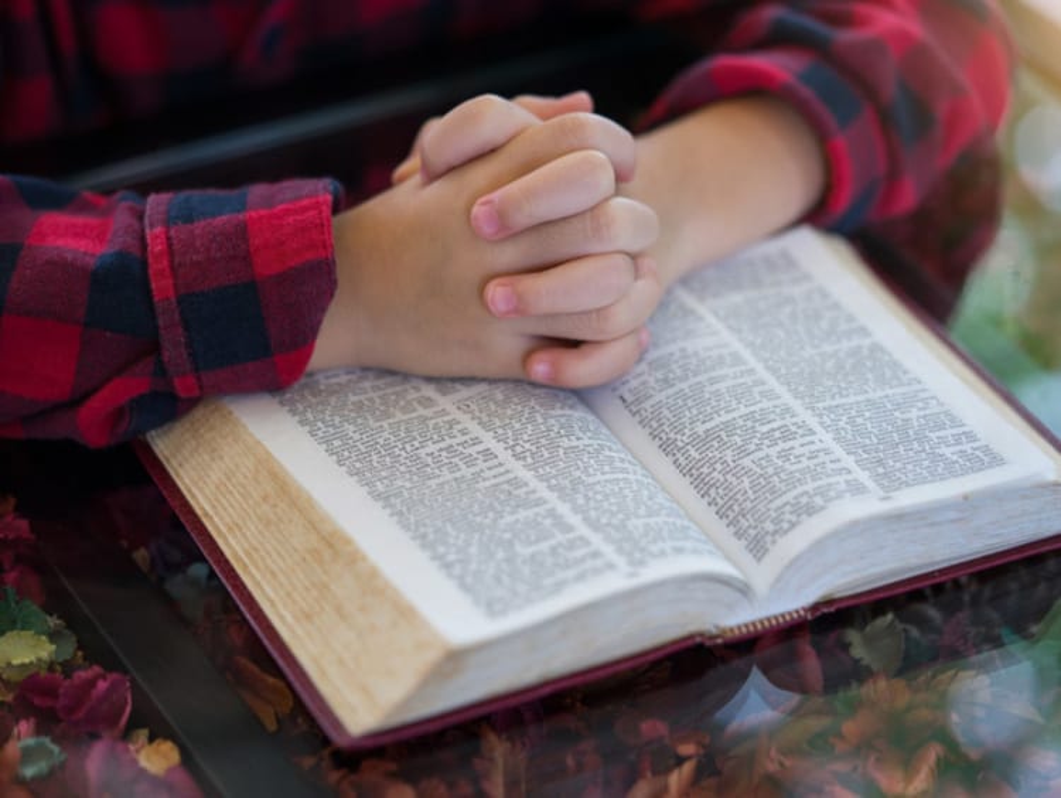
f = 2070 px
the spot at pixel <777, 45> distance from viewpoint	33.4 inches
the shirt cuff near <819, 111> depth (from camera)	32.1 inches
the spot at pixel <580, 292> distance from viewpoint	28.7 inches
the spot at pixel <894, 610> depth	27.9 inches
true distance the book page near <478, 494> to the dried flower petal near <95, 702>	5.6 inches
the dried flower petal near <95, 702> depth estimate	26.4 inches
